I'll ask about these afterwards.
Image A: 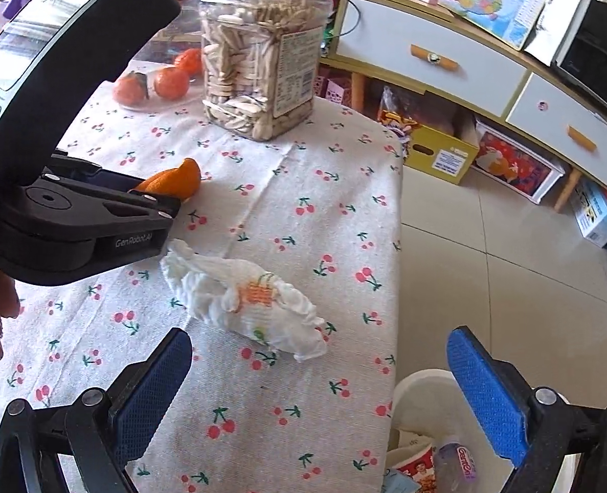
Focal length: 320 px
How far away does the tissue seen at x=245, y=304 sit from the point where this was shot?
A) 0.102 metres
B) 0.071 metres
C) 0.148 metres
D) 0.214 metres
C) 0.148 metres
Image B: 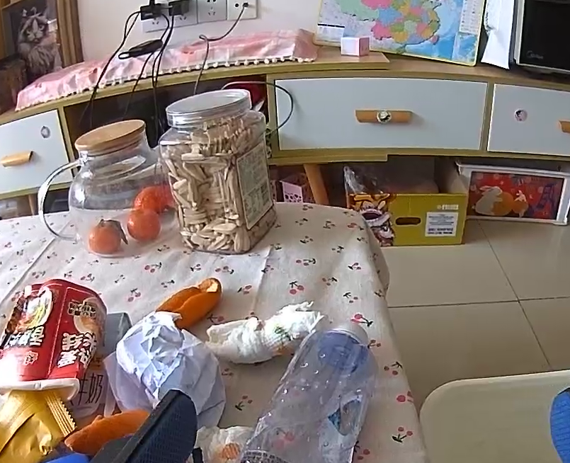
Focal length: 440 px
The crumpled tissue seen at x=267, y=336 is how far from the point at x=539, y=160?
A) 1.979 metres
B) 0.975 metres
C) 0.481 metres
B) 0.975 metres
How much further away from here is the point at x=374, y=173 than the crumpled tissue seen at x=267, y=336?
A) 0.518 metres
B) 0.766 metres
B) 0.766 metres
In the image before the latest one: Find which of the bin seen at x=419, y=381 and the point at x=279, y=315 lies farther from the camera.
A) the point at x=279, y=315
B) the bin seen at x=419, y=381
B) the bin seen at x=419, y=381
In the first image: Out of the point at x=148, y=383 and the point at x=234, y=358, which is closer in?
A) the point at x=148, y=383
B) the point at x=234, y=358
A) the point at x=148, y=383
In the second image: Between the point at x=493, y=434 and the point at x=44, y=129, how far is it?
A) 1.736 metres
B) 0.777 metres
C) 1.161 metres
C) 1.161 metres
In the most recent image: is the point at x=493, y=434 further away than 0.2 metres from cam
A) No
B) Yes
B) Yes
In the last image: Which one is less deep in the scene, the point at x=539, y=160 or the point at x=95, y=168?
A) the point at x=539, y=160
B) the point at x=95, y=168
B) the point at x=95, y=168
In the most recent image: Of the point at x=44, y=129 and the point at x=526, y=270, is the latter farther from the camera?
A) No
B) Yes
A) No
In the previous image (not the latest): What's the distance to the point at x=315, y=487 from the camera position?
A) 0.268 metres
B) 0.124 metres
B) 0.124 metres
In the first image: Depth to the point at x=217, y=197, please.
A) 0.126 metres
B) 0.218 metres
B) 0.218 metres
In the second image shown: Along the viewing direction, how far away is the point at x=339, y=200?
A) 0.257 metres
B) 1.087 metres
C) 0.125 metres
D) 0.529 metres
B) 1.087 metres
